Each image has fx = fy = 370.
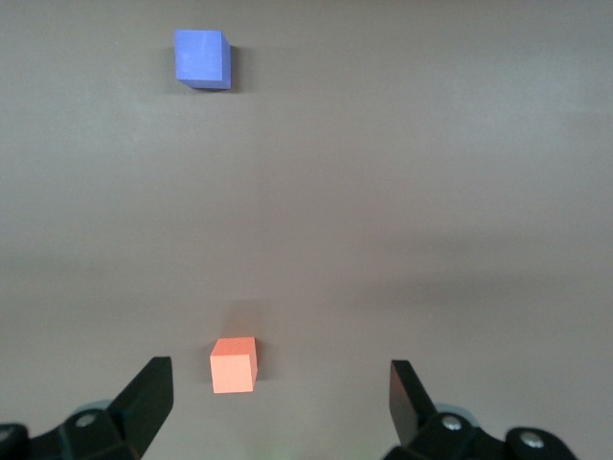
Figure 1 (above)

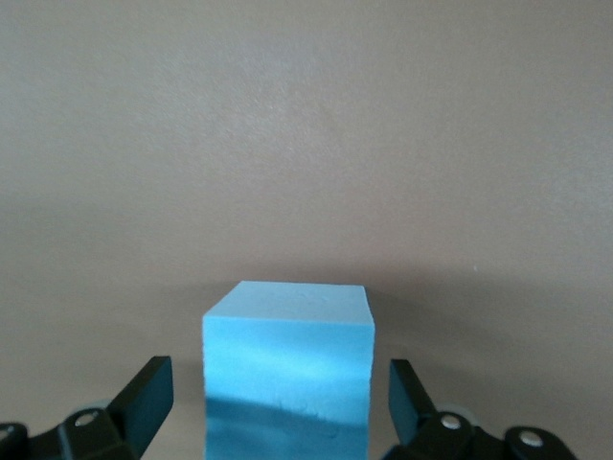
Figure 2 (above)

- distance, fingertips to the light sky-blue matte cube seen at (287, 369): 38 mm
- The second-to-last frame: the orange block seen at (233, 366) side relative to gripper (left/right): Left
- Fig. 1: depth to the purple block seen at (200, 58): 474 mm
